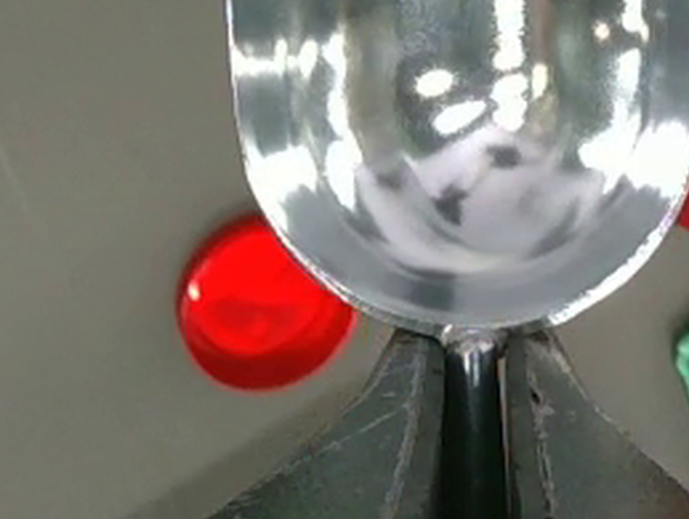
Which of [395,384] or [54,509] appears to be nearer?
[395,384]

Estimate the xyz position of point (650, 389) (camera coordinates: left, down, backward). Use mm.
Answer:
(-147, 63, -491)

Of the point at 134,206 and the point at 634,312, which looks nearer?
the point at 134,206

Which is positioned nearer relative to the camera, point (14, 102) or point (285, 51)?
point (285, 51)

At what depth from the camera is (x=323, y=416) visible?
0.412 metres

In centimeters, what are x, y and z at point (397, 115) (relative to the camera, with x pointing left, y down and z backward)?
(-0.6, -1.7, -12.3)

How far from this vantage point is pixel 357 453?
0.313ft

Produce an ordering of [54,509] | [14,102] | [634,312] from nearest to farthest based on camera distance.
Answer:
[14,102]
[54,509]
[634,312]

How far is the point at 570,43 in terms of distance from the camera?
11.8 cm

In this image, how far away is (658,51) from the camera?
4.69 inches

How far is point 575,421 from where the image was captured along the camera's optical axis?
10.0 cm

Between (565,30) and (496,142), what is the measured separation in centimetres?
1.5

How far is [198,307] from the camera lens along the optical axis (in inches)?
14.53

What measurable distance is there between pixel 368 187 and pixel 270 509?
5.2 centimetres

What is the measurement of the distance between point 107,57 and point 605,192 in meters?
0.237

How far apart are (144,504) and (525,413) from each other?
0.310 metres

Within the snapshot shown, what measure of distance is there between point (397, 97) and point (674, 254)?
0.372 meters

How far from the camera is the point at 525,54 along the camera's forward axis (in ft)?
0.389

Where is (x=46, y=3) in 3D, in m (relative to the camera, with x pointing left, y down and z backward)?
(0.086, -0.075, -0.316)

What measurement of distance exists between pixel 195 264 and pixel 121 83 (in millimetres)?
66

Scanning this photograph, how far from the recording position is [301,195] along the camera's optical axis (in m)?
0.128

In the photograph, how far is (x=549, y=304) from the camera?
123mm

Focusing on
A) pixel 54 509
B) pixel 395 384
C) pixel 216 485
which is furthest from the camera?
pixel 216 485
